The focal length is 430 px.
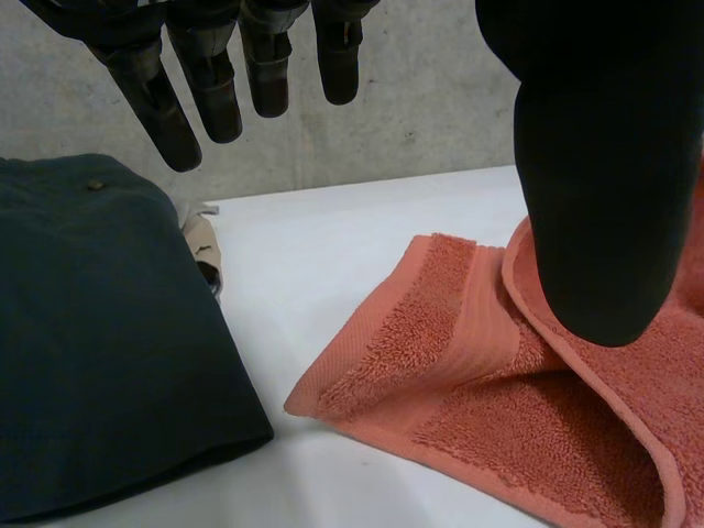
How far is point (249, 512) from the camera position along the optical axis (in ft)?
0.560

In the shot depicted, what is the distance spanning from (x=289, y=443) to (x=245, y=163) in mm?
558

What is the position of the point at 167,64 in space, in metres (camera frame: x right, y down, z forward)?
(-0.256, -0.282, 0.593)

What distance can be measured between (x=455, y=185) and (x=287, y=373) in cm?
54.5

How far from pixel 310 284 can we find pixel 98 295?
16.0 centimetres

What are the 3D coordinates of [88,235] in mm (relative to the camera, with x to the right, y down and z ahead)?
(-181, -22, 293)

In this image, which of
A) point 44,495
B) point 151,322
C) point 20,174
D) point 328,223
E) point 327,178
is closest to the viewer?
point 44,495

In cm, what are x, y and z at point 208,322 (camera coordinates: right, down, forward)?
(-8.5, 3.2, 25.3)

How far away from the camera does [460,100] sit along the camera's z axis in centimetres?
79.7

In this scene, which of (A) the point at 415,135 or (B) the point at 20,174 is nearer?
(B) the point at 20,174

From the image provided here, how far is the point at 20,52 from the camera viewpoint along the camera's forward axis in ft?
1.733

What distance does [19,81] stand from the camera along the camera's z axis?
537 millimetres

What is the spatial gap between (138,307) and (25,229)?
10.7 centimetres

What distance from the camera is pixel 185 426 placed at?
0.193 metres

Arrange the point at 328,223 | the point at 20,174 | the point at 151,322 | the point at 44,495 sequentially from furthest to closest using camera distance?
the point at 328,223
the point at 20,174
the point at 151,322
the point at 44,495

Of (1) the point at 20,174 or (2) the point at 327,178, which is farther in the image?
(2) the point at 327,178

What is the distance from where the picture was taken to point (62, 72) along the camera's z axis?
550mm

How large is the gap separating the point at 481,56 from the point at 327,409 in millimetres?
775

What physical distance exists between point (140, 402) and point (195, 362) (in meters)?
0.033

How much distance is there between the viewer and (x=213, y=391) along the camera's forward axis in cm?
21.2

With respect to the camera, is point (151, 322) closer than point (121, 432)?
No

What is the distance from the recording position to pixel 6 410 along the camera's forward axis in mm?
184

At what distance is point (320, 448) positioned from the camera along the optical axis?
0.201m
